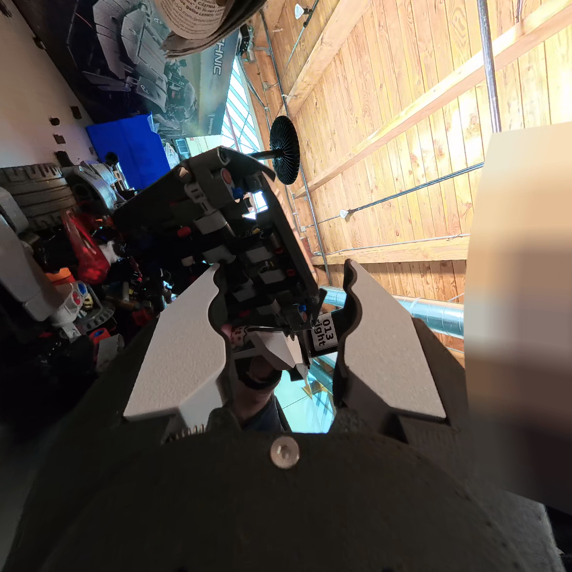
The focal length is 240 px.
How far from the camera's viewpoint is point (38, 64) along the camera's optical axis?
0.868 ft

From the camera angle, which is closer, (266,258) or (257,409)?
(266,258)

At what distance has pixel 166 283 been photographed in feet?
0.554

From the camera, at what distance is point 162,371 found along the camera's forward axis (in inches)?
2.76

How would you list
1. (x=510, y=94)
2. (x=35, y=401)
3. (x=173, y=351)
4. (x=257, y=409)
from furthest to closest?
(x=510, y=94) > (x=257, y=409) > (x=35, y=401) > (x=173, y=351)

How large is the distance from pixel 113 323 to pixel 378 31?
3.509 m

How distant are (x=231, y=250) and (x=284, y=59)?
16.975 feet

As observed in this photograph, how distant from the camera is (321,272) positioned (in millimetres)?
4771

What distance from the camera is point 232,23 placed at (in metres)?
0.194

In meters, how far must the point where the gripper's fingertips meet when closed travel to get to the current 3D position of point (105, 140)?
0.444

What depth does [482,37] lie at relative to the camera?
4.481 feet

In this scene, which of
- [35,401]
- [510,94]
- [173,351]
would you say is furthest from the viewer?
[510,94]

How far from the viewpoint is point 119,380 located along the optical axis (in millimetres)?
68

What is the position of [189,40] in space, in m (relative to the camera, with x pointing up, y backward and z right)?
(0.241, -0.236, -0.094)

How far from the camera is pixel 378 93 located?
2.568 meters

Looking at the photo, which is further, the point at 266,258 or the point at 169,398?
the point at 266,258

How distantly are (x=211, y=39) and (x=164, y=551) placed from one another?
32.3cm

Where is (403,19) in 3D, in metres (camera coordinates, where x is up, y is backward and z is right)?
(2.358, -2.121, 1.041)

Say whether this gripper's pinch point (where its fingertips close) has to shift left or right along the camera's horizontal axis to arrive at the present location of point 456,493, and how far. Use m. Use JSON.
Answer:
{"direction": "right", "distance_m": 0.031}

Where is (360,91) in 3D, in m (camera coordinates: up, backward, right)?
(2.232, -2.756, 0.857)

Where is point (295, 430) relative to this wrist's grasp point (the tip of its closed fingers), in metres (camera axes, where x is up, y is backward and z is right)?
(-2.328, -3.694, 0.150)

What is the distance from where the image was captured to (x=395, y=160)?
264.5 cm

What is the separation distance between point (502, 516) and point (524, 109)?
2554 millimetres

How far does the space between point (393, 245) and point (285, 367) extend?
3089mm

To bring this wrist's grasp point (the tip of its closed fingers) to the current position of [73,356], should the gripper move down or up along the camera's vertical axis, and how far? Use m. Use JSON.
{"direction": "down", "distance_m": 0.042}

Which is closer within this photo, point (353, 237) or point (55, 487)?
point (55, 487)

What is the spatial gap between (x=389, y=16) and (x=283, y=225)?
3.381m
